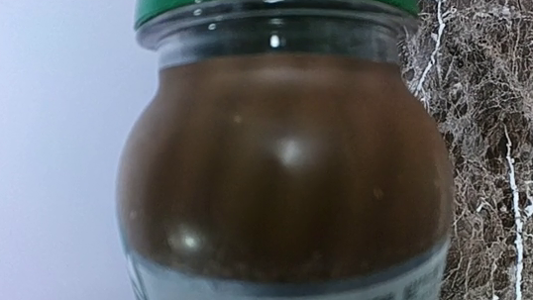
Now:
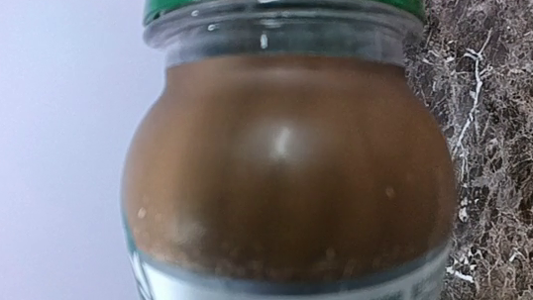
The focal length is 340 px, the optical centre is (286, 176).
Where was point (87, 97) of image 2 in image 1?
[20, 55]
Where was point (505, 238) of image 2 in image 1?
[472, 187]
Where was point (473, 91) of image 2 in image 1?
[434, 33]
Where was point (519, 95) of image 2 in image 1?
[485, 39]
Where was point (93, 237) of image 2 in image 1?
[37, 206]
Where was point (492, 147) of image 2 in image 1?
[456, 91]
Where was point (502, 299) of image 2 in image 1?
[470, 250]
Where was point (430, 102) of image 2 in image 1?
hidden
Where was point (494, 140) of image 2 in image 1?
[459, 84]
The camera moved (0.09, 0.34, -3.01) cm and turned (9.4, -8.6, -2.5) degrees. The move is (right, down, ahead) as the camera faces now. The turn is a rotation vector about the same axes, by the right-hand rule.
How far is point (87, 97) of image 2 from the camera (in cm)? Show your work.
In image 1: (20, 55)
Lens distortion: too large to triangulate
Depth ≈ 49.9 cm
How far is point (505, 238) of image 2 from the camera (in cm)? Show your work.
In image 1: (472, 187)
Lens distortion: too large to triangulate
Depth ≈ 30.6 cm
